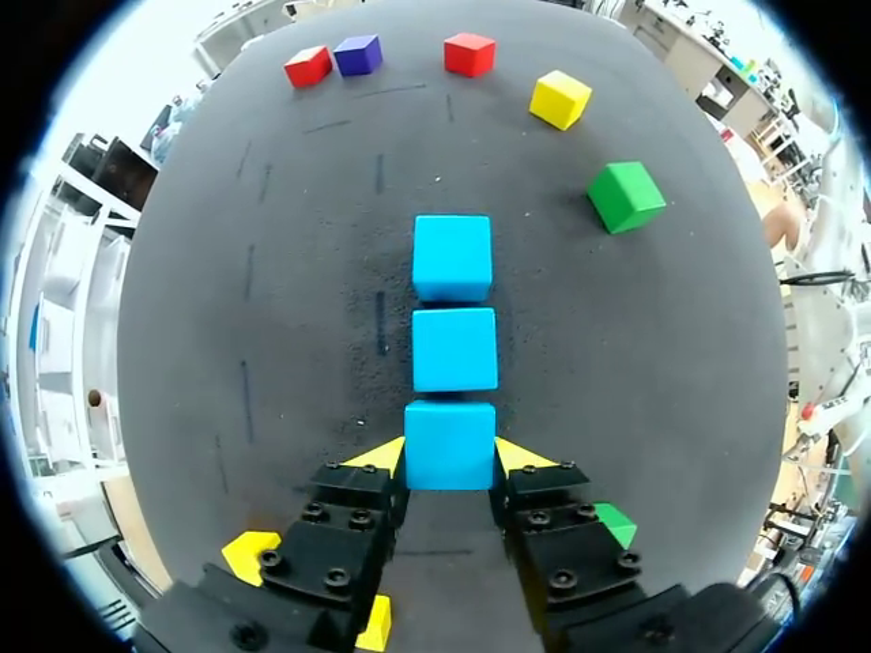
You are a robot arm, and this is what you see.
In reality, the end blue cube is 0.03 m wide.
The distance from the camera to the end blue cube comes out to 0.09 m.
